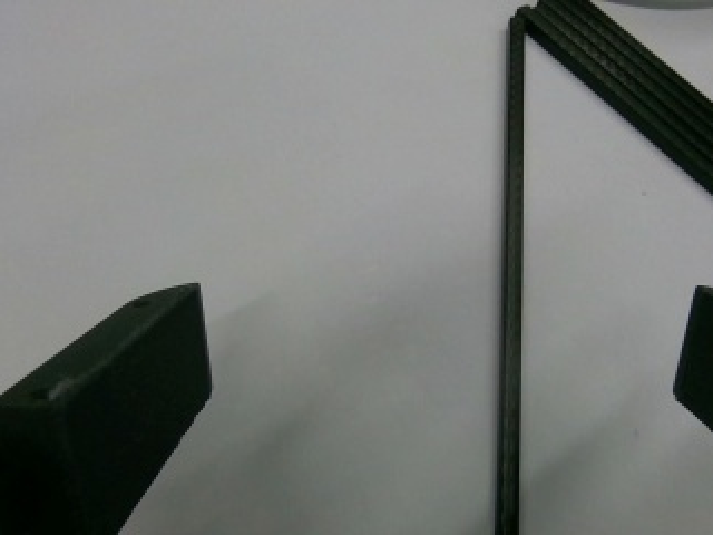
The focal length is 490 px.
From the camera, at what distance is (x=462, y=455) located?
0.112m

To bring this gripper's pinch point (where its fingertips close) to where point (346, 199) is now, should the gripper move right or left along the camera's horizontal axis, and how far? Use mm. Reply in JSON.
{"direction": "left", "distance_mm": 22}

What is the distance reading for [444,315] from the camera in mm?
129

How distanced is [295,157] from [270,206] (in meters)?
0.020

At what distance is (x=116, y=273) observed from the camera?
13.9 centimetres

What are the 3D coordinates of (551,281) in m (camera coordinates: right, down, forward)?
(0.055, 0.004, 0.132)

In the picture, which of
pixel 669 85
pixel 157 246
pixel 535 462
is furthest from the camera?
pixel 669 85

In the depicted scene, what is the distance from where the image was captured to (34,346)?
13.0cm

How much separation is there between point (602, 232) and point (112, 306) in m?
0.140

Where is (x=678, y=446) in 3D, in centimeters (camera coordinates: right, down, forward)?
(7.8, 4.3, 11.0)

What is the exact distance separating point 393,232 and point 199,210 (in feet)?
0.190

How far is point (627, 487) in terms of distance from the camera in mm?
106

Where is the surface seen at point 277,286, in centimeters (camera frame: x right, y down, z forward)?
(-2.1, 0.5, 13.5)

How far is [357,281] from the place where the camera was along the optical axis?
134 millimetres

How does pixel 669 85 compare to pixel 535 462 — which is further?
pixel 669 85

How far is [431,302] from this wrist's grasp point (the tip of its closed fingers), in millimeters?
18

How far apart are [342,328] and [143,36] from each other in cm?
14.0

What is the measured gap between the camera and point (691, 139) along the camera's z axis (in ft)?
0.496

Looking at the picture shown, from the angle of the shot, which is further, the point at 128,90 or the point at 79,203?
the point at 128,90

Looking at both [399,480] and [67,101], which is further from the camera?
[67,101]

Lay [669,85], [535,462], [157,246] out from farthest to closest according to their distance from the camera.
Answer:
[669,85] → [157,246] → [535,462]

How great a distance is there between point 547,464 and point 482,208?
0.074 m

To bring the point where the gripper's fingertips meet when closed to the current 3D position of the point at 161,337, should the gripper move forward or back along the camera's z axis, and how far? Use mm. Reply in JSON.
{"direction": "back", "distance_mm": 39}

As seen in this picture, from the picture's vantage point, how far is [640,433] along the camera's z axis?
112mm

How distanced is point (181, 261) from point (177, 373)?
0.069 metres

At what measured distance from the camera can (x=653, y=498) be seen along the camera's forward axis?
0.345 ft

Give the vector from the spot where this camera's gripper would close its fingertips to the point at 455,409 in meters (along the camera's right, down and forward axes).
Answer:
(0.005, 0.027, 0.005)
